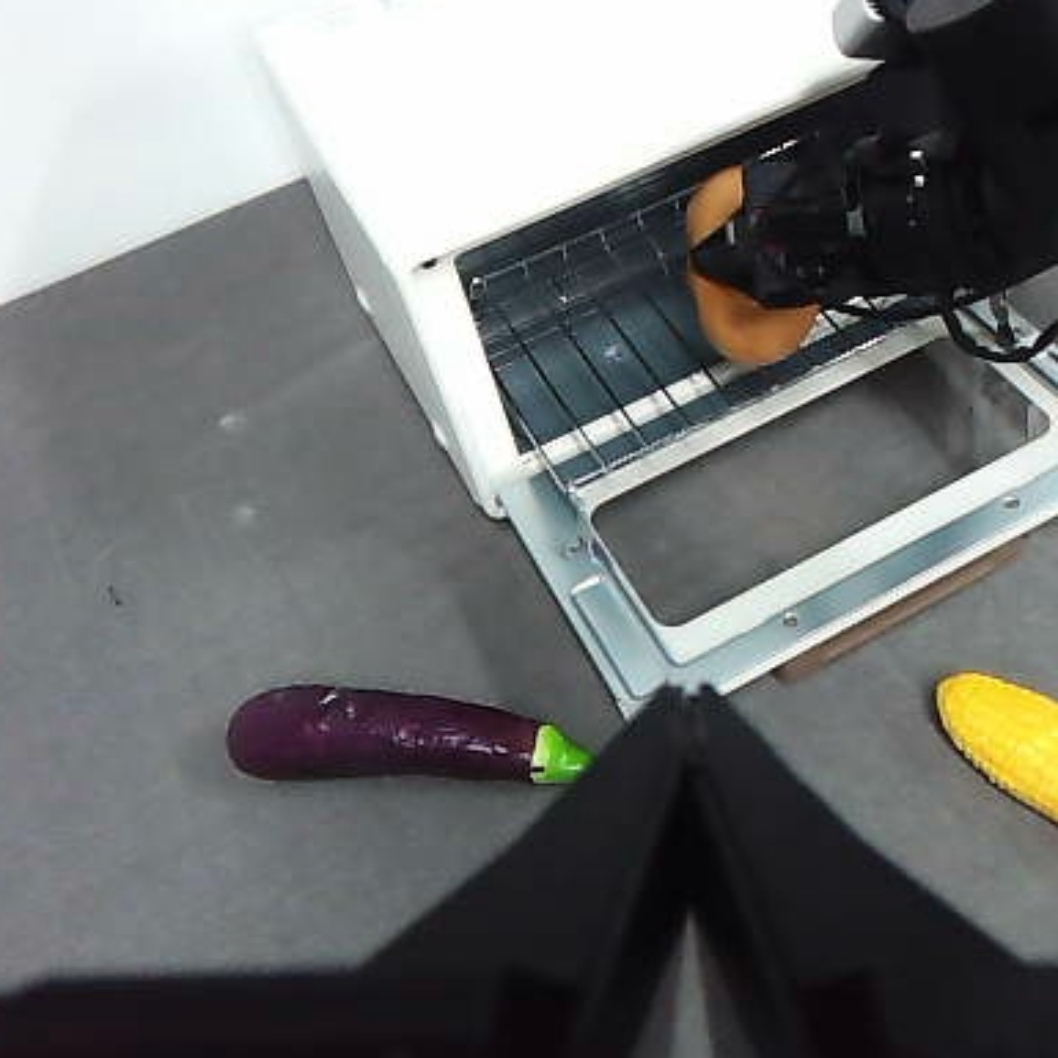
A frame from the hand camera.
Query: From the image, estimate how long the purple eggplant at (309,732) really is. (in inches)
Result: Around 6.0 inches.
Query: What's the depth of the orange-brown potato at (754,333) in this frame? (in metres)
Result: Around 0.602 metres.
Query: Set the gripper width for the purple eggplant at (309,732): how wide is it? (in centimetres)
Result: Around 3.5 centimetres.
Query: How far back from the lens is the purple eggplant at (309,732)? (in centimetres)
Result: Around 55.8 centimetres.
